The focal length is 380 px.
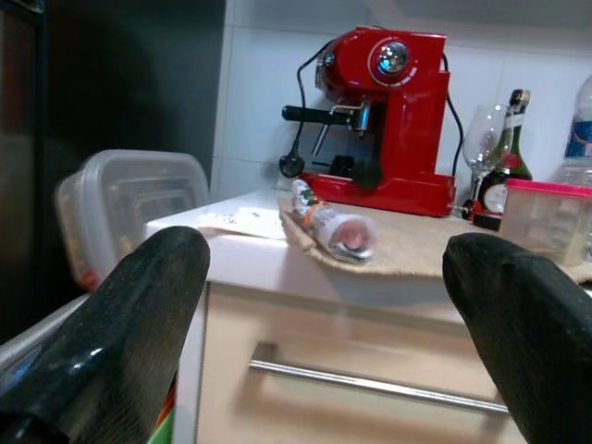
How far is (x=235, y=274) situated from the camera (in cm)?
28.4

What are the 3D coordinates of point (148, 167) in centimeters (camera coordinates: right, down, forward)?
(-15.8, -5.0, 39.7)

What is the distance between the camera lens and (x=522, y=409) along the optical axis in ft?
0.234

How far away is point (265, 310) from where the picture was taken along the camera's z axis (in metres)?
0.295

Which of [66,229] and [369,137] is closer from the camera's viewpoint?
[66,229]

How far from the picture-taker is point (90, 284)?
332 millimetres

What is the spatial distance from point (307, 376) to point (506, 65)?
77.9 cm

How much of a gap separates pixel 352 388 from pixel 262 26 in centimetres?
78.9

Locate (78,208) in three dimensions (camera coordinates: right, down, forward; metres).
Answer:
(-0.182, -0.005, 0.310)

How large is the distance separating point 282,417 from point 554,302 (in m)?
0.292

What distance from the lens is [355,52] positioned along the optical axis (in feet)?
1.992

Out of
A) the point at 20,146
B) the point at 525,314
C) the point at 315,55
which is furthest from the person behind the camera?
the point at 315,55

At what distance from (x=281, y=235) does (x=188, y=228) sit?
0.198 metres

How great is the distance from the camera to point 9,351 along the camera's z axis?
245 mm

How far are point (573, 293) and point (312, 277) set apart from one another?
0.215 meters

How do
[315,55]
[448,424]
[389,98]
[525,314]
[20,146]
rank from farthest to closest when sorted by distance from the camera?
[315,55] > [389,98] > [20,146] > [448,424] > [525,314]

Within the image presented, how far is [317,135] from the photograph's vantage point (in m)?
0.825

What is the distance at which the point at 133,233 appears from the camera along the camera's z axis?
1.163 ft

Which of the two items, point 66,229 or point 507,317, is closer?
point 507,317

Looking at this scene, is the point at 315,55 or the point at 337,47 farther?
the point at 315,55

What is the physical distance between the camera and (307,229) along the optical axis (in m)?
0.300

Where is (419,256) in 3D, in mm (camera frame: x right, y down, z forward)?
(100, 34, 304)

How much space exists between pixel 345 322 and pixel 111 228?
0.219 meters
